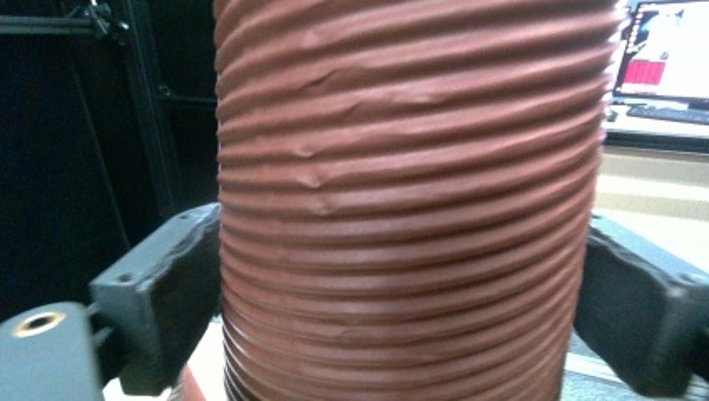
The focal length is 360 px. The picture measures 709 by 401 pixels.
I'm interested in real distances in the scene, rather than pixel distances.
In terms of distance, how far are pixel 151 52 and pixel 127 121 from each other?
23.7cm

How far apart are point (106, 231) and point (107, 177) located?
17.7cm

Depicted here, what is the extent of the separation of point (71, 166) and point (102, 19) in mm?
438

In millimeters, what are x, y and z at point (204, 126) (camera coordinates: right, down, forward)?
(-513, -255, 1251)

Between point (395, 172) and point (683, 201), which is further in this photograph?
point (683, 201)

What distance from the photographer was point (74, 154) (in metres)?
1.07

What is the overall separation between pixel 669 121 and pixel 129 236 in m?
1.98

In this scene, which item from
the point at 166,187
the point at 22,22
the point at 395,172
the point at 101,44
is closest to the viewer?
the point at 395,172

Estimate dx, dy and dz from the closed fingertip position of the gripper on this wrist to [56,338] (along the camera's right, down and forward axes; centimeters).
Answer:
(-5.5, 1.5, -5.6)

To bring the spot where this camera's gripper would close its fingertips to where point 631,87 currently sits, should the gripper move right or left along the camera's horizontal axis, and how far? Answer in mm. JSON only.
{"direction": "right", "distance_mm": 1160}

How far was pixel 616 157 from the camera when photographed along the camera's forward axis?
1292 mm

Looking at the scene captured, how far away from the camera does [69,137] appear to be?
1053 millimetres

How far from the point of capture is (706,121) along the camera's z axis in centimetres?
126.5

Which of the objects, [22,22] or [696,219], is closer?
[22,22]

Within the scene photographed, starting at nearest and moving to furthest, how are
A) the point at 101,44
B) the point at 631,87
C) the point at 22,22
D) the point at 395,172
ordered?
the point at 395,172 < the point at 22,22 < the point at 101,44 < the point at 631,87

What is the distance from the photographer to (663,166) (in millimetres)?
1264

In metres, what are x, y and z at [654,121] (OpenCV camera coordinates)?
(1.102, -0.289, 1.321)

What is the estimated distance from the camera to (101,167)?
1.16m

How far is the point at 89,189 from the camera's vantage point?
112.5 cm

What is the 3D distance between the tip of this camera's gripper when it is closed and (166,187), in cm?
134.6

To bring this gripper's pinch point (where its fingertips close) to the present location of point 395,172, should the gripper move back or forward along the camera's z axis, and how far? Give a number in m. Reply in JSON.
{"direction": "back", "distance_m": 0.062}

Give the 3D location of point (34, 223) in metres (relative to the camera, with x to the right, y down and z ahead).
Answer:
(-0.878, 0.064, 0.992)

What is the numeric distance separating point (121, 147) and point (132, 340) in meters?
1.36

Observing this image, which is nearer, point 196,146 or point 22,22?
point 22,22

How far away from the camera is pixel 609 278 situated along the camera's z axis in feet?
0.24

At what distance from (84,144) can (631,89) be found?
205.5 centimetres

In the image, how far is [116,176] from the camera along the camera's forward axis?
119.4 cm
